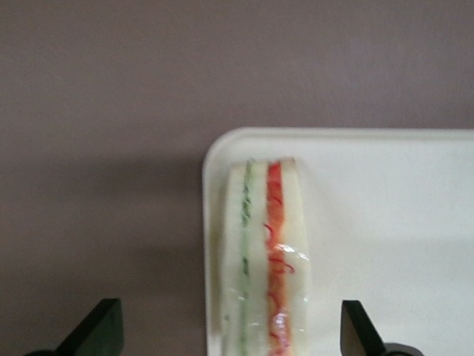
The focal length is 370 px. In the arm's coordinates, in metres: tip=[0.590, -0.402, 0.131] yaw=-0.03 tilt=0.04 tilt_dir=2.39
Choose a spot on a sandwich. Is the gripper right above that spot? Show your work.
Sandwich: at (263, 282)
Going straight down, the gripper lands at: (243, 261)
Error right in the picture: about 0.012 m
Error up in the picture: about -0.010 m
Picture right, in the arm's axes = (cos(yaw), sin(yaw)) = (cos(-0.03), sin(-0.03)) = (1.000, -0.030)
Picture up, in the arm's axes = (-sin(yaw), cos(yaw)) = (0.030, 1.000)
Move = error right * picture right + error up * picture up = 0.012 * (1.000, -0.030) + (-0.010) * (0.030, 1.000) = (0.012, -0.010) m
New position = tip + move = (0.590, -0.402) + (0.012, -0.010) = (0.602, -0.412) m
Distance to move = sqrt(0.012^2 + (-0.010)^2) = 0.016 m
Lined up (within 0.02 m)? 0.016 < 0.02, so yes
